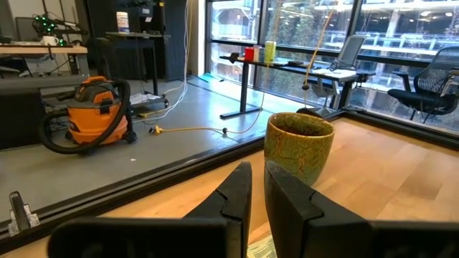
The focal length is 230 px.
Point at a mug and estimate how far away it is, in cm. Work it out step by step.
Pixel: (299, 145)
Edge pixels: (266, 132), (327, 156)
Size in pixels = sqrt((327 - 266)**2 + (156 - 132)**2) = 66 px
Real size ~ 9.5 cm
Depth = focal length * real size / size in pixels = 230 * 9.5 / 66 = 33.1 cm
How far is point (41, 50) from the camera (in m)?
2.372
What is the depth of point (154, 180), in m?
0.368
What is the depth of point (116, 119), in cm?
220.4
